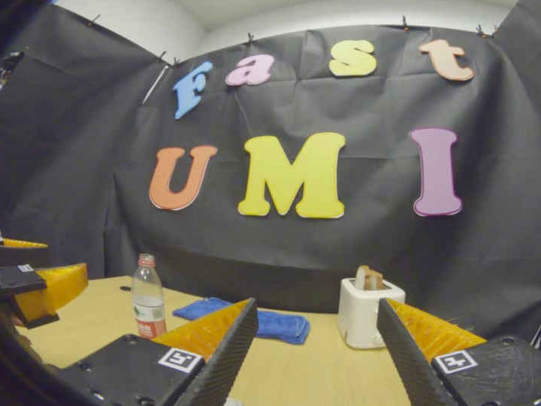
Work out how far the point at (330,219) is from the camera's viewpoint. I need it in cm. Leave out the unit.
70.4

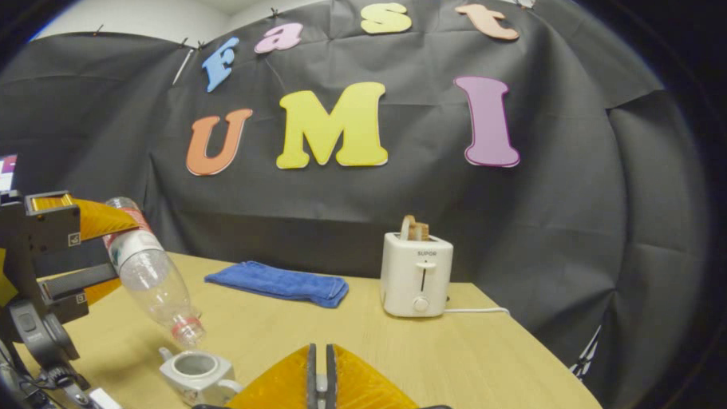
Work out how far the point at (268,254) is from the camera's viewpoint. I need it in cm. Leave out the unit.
75.9

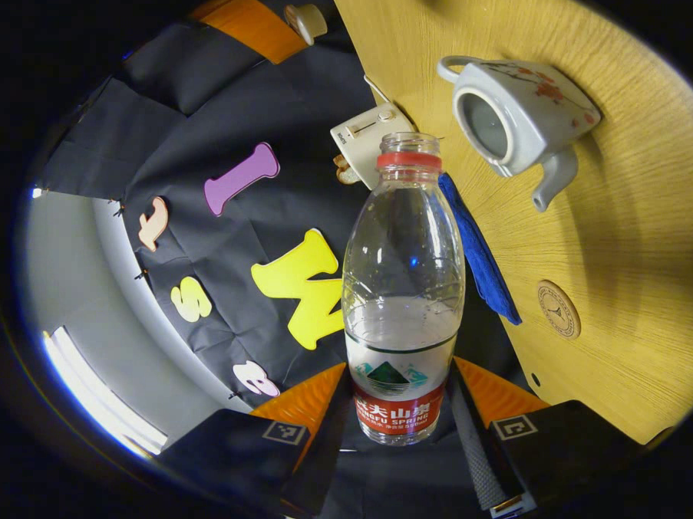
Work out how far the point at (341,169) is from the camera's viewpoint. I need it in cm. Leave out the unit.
58.7

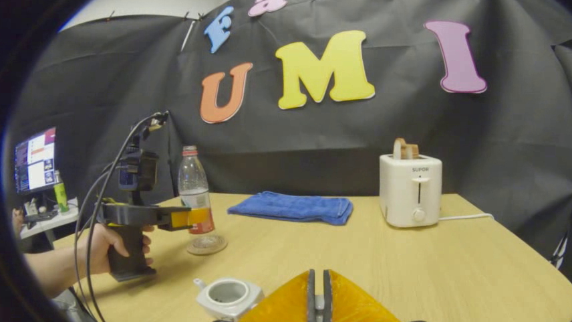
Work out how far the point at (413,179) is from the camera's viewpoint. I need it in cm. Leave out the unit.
36.7

